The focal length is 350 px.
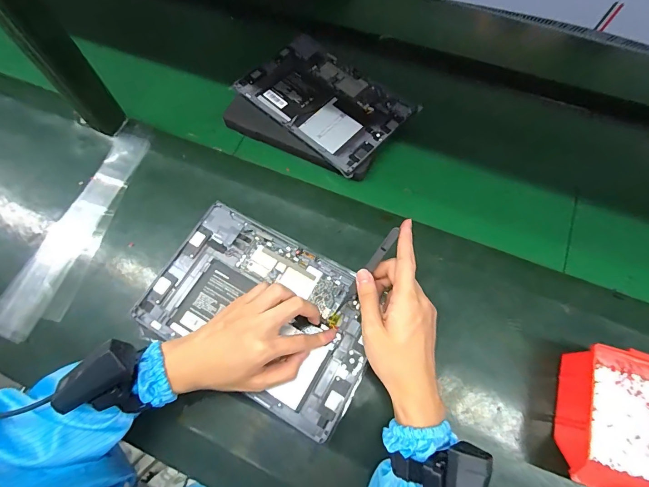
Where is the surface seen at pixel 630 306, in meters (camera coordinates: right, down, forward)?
(0.388, 0.080, 0.438)

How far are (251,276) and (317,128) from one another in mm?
257

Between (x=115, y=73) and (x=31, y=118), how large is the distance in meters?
0.16

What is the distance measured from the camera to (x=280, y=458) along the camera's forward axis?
0.39 m

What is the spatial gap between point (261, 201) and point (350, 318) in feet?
0.71

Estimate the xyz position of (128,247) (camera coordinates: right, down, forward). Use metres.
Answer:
(-0.276, 0.006, 0.488)

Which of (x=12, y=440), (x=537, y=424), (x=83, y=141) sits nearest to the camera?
(x=12, y=440)

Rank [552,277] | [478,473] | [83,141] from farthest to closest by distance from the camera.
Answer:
1. [83,141]
2. [552,277]
3. [478,473]

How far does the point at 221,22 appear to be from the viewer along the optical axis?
0.75 meters

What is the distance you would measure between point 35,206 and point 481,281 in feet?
2.15

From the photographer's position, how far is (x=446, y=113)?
682 mm

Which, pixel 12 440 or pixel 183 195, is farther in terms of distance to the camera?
pixel 183 195

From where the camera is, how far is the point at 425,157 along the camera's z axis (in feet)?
1.72

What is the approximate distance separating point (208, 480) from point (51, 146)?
0.56 metres

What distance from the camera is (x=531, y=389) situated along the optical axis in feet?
1.34

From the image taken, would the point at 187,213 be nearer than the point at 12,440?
No

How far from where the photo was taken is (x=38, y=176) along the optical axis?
0.55 metres

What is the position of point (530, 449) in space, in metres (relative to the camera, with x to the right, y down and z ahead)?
(0.228, 0.228, 0.383)

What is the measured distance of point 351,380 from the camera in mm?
362

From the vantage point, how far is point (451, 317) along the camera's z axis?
1.427 ft

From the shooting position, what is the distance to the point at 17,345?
0.45 metres

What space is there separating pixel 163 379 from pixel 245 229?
0.607 ft

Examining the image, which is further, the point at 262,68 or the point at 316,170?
the point at 262,68
